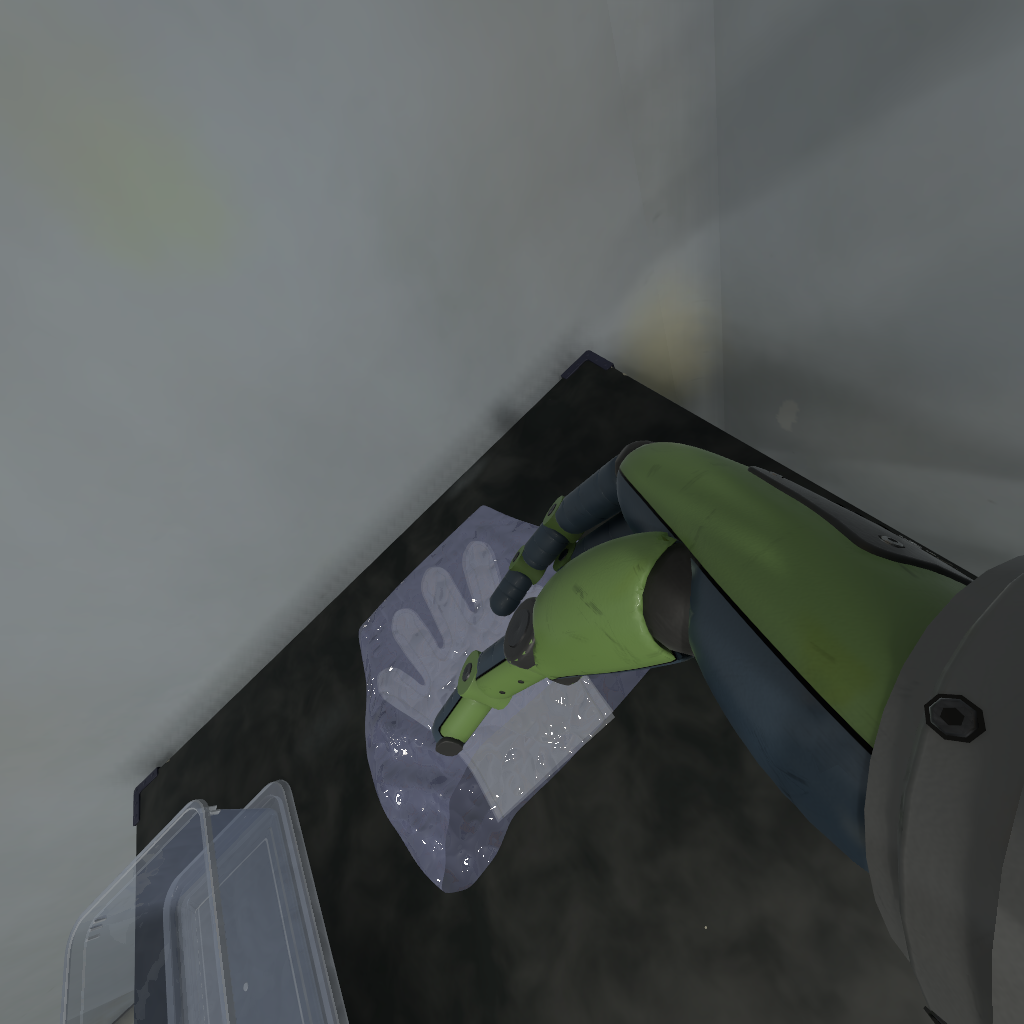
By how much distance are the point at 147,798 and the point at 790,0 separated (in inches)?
38.27

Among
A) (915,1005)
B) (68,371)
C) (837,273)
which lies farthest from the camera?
(837,273)

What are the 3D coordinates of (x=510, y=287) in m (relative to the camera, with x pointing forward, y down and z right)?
(0.401, -0.222, -0.001)

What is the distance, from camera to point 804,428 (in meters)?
0.569

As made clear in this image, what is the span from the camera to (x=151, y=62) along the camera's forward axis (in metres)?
0.214

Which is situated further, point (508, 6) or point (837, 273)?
point (837, 273)

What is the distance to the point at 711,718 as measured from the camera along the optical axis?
0.286m

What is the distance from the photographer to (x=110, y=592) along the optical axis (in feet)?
1.217

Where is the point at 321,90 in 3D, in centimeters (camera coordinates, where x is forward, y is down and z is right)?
(25.3, -26.3, -11.9)

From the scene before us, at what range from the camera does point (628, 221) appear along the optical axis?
42.7 cm

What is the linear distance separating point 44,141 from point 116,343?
10.3cm

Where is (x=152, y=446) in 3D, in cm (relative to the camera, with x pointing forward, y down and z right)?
(31.9, -5.2, -28.4)

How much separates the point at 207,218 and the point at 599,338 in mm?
393

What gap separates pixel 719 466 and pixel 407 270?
0.344 m

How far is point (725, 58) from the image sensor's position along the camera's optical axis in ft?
1.039

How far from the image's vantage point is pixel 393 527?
51.3 cm

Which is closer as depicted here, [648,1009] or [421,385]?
[648,1009]

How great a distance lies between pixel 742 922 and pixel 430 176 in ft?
1.782

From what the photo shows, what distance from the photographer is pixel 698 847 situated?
26.2 centimetres

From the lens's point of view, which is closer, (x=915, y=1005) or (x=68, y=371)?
(x=915, y=1005)

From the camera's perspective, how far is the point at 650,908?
260 millimetres

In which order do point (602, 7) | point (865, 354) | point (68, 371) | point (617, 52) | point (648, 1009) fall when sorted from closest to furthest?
point (648, 1009) → point (68, 371) → point (602, 7) → point (617, 52) → point (865, 354)

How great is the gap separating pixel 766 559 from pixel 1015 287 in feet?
1.374
